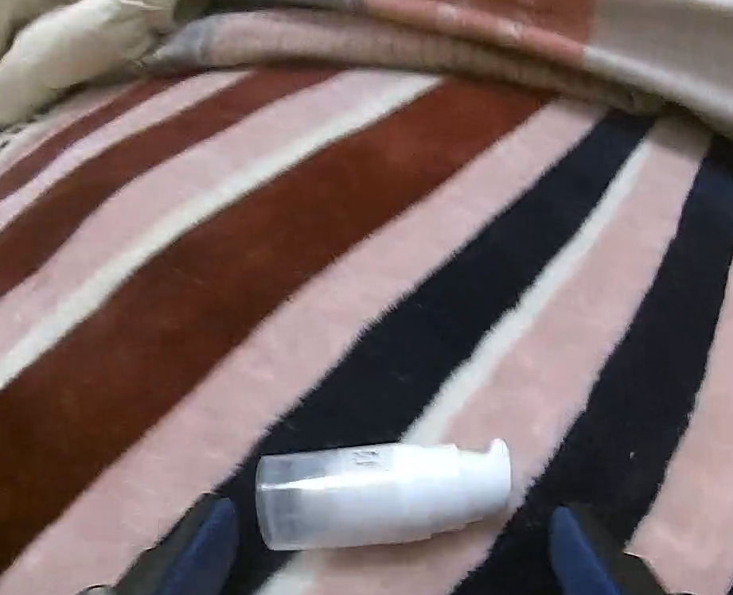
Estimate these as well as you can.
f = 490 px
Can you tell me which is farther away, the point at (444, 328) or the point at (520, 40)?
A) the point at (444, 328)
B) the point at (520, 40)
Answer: B)
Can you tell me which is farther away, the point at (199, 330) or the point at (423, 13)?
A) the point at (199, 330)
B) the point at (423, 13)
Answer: B)
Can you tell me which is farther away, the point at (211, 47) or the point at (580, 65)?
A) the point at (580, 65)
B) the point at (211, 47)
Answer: B)
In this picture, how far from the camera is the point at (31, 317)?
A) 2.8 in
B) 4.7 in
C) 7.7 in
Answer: C)
